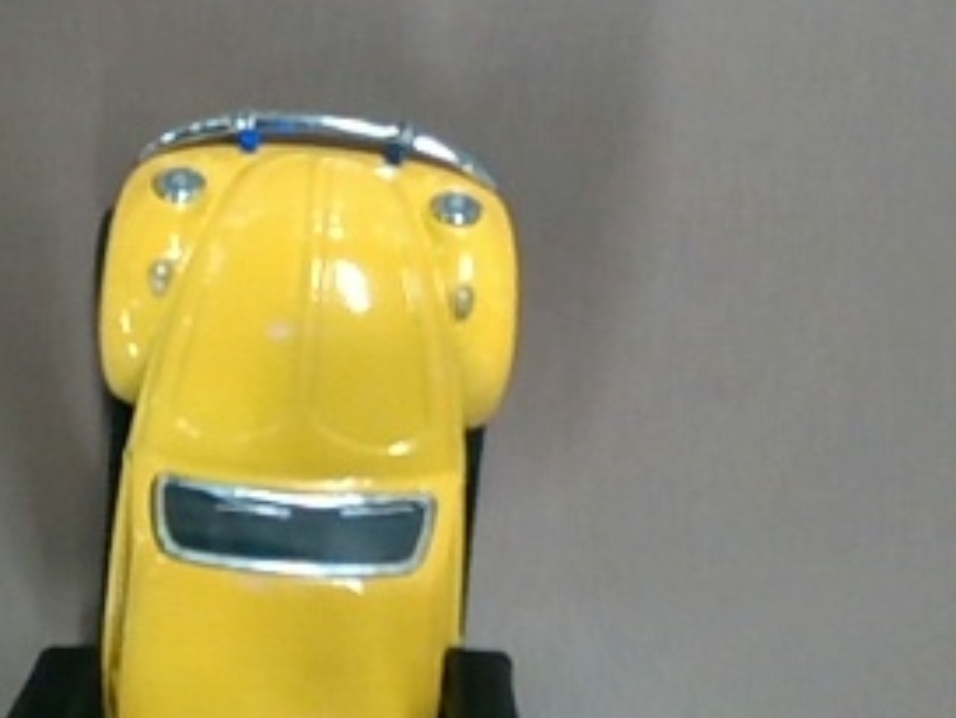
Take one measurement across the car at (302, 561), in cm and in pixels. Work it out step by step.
True size: about 3.8 cm
Edges: (110, 559), (467, 563)
Size in pixels = sqrt((467 - 110)^2 + (563 - 559)^2) = 357 px
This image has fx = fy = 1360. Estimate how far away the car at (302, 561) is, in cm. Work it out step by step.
Depth = focal length * true size / size in pixels = 1360 * 3.8 / 357 = 14.5 cm
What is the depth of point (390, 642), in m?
0.14
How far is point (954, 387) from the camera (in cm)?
17.7
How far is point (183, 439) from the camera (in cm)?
14.1
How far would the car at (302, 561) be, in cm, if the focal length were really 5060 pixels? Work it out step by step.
Depth = focal length * true size / size in pixels = 5060 * 3.8 / 357 = 53.9 cm
